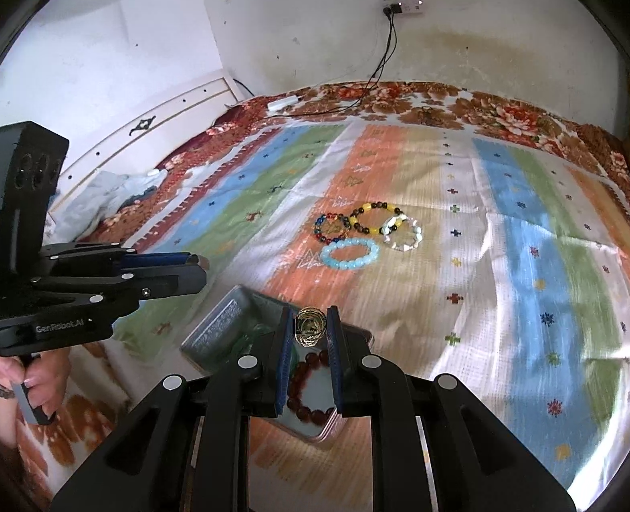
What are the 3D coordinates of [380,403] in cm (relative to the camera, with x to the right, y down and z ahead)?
(1.9, 4.2, 6.0)

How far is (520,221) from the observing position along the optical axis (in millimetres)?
298

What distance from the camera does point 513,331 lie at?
198mm

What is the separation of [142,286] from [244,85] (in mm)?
1445

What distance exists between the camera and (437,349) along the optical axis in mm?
205

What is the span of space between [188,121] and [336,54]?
752 mm

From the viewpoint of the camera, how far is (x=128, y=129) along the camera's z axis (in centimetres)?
69.8

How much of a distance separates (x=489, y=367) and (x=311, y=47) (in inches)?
50.32

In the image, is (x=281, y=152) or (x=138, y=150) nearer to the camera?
(x=281, y=152)

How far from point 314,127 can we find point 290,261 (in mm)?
585

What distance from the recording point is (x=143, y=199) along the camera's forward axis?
598 mm

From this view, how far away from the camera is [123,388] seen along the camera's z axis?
0.522 feet

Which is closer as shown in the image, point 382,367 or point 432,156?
point 382,367

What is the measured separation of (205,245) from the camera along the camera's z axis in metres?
0.393

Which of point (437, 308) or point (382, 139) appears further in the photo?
point (382, 139)

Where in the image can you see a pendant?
(311, 325)

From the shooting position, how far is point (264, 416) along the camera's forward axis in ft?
0.217

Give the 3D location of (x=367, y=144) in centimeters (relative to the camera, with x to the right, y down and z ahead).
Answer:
(13.3, -28.5, 57.3)
